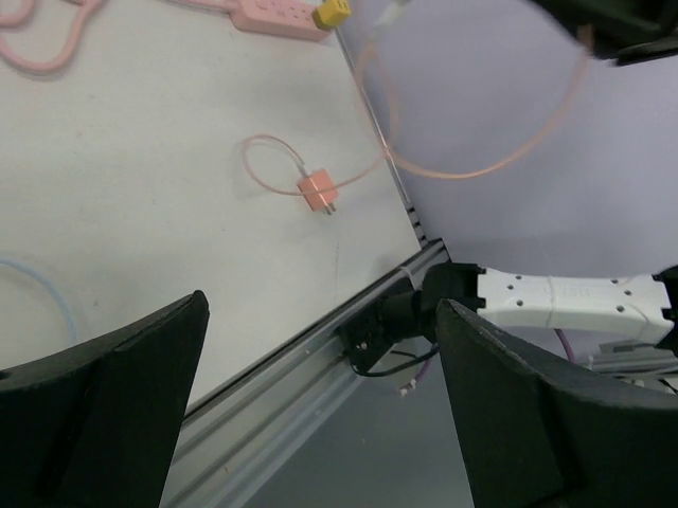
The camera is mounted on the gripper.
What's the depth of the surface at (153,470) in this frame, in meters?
Roughly 0.108m.
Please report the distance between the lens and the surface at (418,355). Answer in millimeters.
Roughly 641mm.
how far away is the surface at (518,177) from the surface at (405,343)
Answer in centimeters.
Roughly 35.7cm.
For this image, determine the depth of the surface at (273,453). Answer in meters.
Roughly 0.403m.
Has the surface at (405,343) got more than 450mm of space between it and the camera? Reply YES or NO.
YES.
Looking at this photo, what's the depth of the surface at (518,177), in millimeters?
Roughly 719mm.
